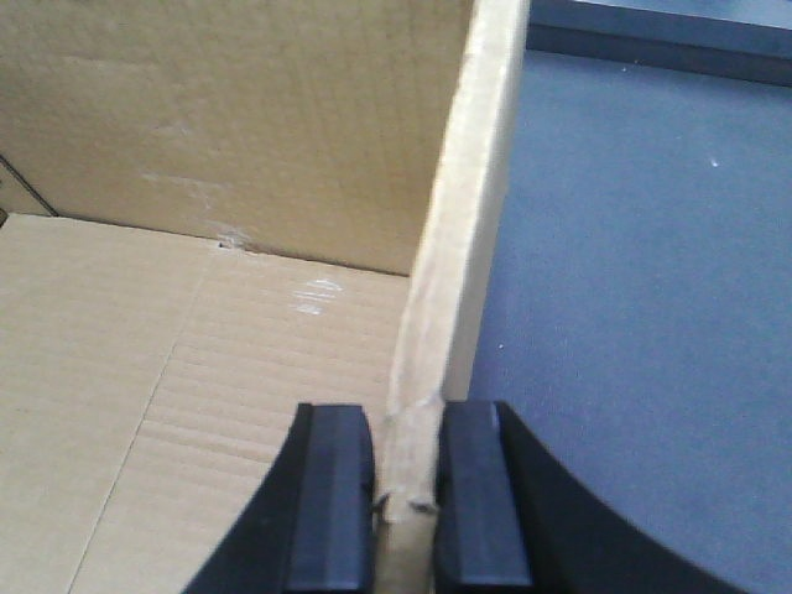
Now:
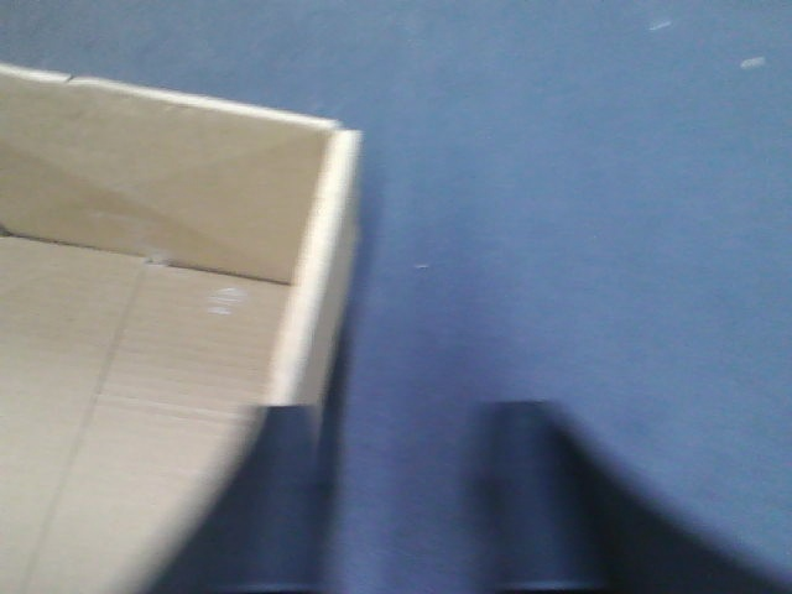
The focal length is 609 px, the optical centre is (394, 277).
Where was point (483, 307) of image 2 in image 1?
[589, 414]
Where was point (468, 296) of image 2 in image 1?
[576, 402]
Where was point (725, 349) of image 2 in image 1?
out of view
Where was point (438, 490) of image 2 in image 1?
hidden
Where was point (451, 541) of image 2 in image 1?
out of view
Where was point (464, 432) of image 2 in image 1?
hidden
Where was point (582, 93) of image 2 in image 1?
[687, 240]
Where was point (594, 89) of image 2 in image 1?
[699, 238]
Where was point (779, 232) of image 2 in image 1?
out of view
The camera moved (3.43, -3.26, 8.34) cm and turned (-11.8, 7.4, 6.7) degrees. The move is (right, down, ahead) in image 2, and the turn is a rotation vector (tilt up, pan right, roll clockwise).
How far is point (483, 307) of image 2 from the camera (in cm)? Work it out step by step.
Match in image 1: (589, 414)
Lens distortion: small
Corrected for the turn = (589, 414) rotated by (11.8, -7.4, -6.7) degrees = (509, 266)
Disparity in y = 266 - 307 = -41 px
Pixels from centre = 266 - 277 = -11 px
Depth = (focal length × move down - pixels from centre × move ahead) / disparity = (609 × (-3.26) - (-11) × 8.34) / (-41) = (-1985.34 - (-91.74)) / (-41) = -1893.6 / (-41) = 46.2 cm
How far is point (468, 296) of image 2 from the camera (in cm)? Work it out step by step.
Match in image 1: (576, 402)
Lens distortion: small
Corrected for the turn = (576, 402) rotated by (11.8, -7.4, -6.7) degrees = (496, 257)
Disparity in y = 257 - 296 = -39 px
Pixels from centre = 257 - 277 = -20 px
Depth = (focal length × move down - pixels from centre × move ahead) / disparity = (609 × (-3.26) - (-20) × 8.34) / (-39) = (-1985.34 - (-166.8)) / (-39) = -1818.54 / (-39) = 46.6 cm
